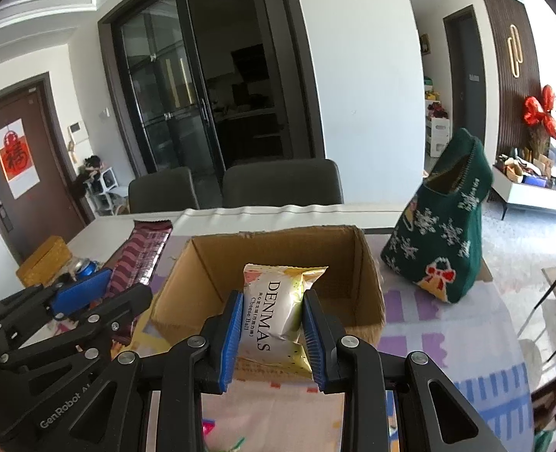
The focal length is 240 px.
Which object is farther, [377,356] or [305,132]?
[305,132]

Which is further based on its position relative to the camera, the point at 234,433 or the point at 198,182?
the point at 198,182

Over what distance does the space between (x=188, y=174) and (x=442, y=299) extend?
0.886 meters

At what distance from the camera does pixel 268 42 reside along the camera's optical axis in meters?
1.187

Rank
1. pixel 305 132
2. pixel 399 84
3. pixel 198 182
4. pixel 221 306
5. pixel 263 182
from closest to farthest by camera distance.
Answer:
pixel 221 306 → pixel 263 182 → pixel 399 84 → pixel 305 132 → pixel 198 182

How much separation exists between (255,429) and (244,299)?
0.779 ft

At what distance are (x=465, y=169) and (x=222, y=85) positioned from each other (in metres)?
3.595

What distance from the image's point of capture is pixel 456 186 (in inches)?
10.26

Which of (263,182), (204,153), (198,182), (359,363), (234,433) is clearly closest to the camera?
(359,363)

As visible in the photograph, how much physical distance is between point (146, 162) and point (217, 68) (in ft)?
6.979

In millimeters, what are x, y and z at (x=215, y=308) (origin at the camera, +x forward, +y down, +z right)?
(368, 136, -103)

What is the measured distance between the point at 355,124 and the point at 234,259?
112.9cm

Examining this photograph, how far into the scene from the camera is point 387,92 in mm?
1010

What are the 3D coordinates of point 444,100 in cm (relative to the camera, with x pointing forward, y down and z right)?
(241.4, -179.8, 236.6)

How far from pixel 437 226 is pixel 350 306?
0.180 meters

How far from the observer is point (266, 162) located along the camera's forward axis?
2.310 feet

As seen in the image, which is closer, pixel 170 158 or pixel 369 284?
pixel 369 284

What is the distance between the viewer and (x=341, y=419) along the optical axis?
8.24 inches

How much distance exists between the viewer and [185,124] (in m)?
1.524

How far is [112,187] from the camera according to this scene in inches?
69.18

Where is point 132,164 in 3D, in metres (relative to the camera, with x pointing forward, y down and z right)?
(1.685, -0.524, -1.215)

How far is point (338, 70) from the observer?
3.320 feet

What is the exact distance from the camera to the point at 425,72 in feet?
8.963
